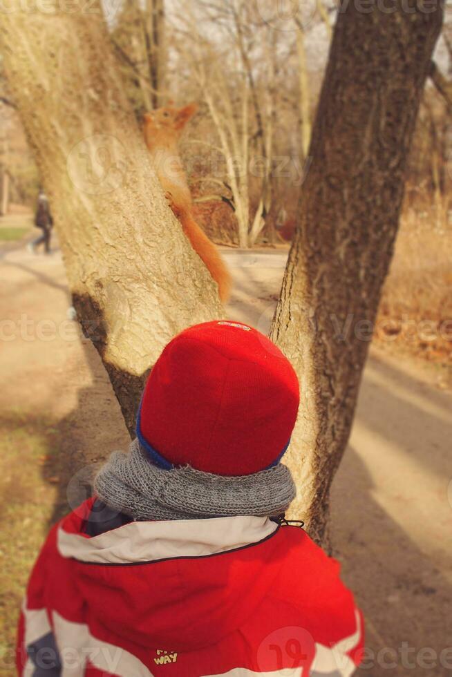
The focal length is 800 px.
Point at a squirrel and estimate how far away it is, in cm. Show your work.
Pixel: (178, 188)
Opposite edges: (156, 109), (222, 301)
Span in pixels = √((222 - 156)² + (301 - 109)²) = 203 px
Actual span ≈ 30.0 cm
Depth = focal length · actual span / span in pixels = 800 · 30.0 / 203 = 118.2 cm
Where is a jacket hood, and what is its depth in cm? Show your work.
Pixel: (173, 575)
Opposite edges: (74, 575), (277, 575)
Span in pixels = 277 - 74 = 203 px
Actual span ≈ 24.9 cm
Depth = focal length · actual span / span in pixels = 800 · 24.9 / 203 = 98.1 cm
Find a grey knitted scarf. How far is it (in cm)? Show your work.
Pixel: (188, 489)
Opposite edges: (94, 483), (294, 496)
Span in pixels = √((294 - 94)² + (496 - 483)²) = 200 px
Actual span ≈ 24.9 cm
Depth = focal length · actual span / span in pixels = 800 · 24.9 / 200 = 99.6 cm
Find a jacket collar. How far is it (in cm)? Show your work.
Pixel: (165, 540)
Opposite edges: (59, 550), (277, 528)
Span in pixels = √((277 - 59)² + (550 - 528)²) = 219 px
Actual span ≈ 26.8 cm
Depth = focal length · actual span / span in pixels = 800 · 26.8 / 219 = 97.9 cm
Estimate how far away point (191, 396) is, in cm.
97.4
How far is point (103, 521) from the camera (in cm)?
106.0
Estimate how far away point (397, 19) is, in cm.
119.5
